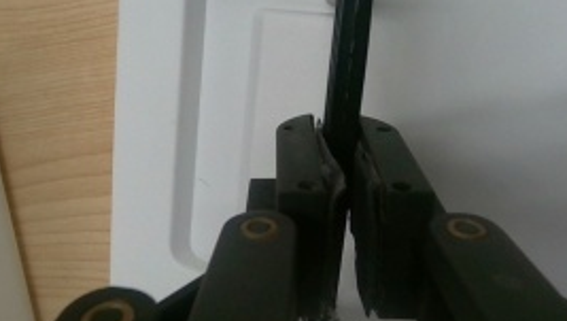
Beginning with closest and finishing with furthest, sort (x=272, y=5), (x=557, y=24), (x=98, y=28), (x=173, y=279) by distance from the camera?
(x=557, y=24), (x=272, y=5), (x=173, y=279), (x=98, y=28)

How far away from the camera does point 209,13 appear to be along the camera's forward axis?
0.159m

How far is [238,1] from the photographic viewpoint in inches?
6.01

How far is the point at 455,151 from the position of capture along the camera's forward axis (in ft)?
0.405

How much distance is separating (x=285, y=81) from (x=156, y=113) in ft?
0.177

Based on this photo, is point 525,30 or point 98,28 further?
point 98,28

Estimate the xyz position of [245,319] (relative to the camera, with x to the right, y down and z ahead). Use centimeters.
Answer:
(-0.4, 1.9, 5.6)

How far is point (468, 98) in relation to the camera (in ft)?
0.391

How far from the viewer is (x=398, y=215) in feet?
0.246

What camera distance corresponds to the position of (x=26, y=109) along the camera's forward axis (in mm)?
251

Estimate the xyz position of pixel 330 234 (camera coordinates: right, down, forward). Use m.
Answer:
(0.008, 0.013, 0.080)

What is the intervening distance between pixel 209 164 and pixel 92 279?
0.124 m

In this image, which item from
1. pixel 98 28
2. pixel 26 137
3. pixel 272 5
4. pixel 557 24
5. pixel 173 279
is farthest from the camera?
pixel 26 137

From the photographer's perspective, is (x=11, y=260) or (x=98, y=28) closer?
(x=98, y=28)

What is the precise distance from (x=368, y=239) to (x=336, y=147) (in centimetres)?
2.2

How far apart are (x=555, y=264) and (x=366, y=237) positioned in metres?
0.066

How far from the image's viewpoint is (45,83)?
240 mm

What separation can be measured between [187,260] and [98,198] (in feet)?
0.269

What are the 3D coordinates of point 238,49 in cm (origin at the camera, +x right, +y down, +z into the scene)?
(-1.5, -3.8, 15.5)

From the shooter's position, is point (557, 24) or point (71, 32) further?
point (71, 32)

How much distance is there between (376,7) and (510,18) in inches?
1.36

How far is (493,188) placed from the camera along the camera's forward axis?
0.396 ft

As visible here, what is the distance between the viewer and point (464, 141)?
4.79 inches
